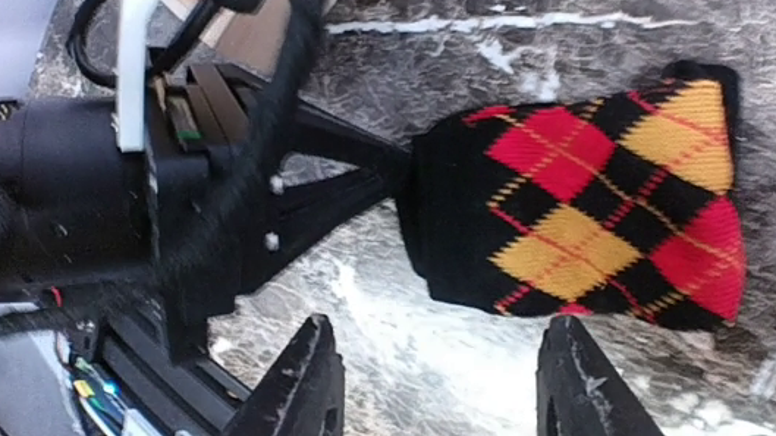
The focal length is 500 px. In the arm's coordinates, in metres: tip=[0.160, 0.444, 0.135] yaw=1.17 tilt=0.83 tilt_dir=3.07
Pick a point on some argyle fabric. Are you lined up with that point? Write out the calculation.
Argyle fabric: at (583, 209)
Going straight down, the gripper lands at: (536, 294)
Gap right in the image: about 0.018 m
Gap up in the image: about 0.030 m
Image right, in the arm's axes = (cos(yaw), sin(yaw)) = (cos(1.17), sin(1.17)) = (0.390, 0.921)
Image up, in the arm's axes = (-sin(yaw), cos(yaw)) = (-0.921, 0.390)
Move = gap right * image right + gap up * image up = 0.018 * (0.390, 0.921) + 0.030 * (-0.921, 0.390) = (-0.021, 0.028) m
New position = tip + move = (0.160, 0.444) + (-0.021, 0.028) = (0.139, 0.472) m
Length of the move = sqrt((-0.021)^2 + 0.028^2) = 0.035 m
Lined up (within 0.02 m)? 0.035 >= 0.02, so no
